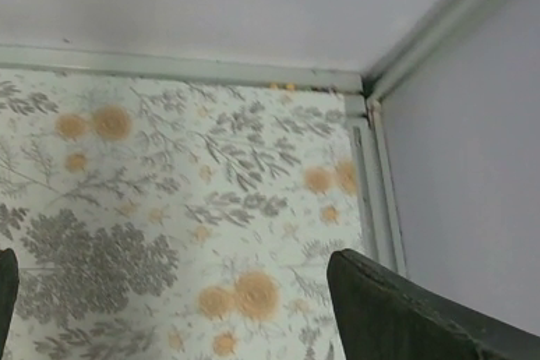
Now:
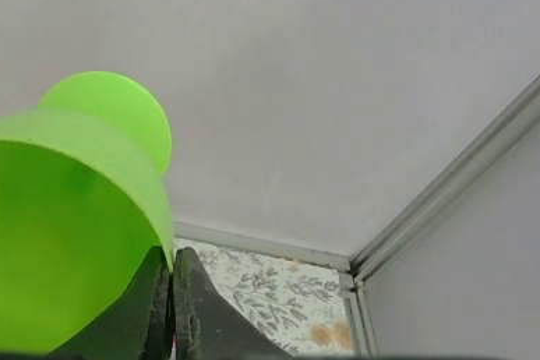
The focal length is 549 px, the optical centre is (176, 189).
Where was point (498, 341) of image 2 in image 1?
[539, 190]
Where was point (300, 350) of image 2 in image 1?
[289, 204]
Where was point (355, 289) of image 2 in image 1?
[367, 114]
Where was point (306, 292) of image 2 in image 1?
[300, 128]
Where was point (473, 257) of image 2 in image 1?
[519, 75]
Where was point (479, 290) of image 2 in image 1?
[521, 121]
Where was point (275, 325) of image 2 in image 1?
[259, 175]
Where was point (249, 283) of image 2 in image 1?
[226, 126]
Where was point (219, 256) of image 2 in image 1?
[188, 94]
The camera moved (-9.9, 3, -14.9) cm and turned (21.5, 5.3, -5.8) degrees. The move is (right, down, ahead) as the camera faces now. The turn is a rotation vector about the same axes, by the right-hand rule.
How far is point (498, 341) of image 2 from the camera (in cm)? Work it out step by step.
Same point in image 1: (539, 190)
Lens distortion: too large to triangulate
Estimated depth ~ 56.9 cm
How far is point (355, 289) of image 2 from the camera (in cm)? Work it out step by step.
Same point in image 1: (367, 114)
Lens distortion: small
Without the rotation = (367, 114) rotated by (-21.5, -5.3, 5.8) degrees = (311, 339)
Shift in y = 339 - 289 = 50 px
Pixels from centre = 339 - 189 = 150 px
Depth = (focal length * move down - pixels from centre * move ahead) / shift = (549 * 3 - 150 * (-14.9)) / 50 = (1647 - (-2235)) / 50 = 3882 / 50 = 77.6 cm
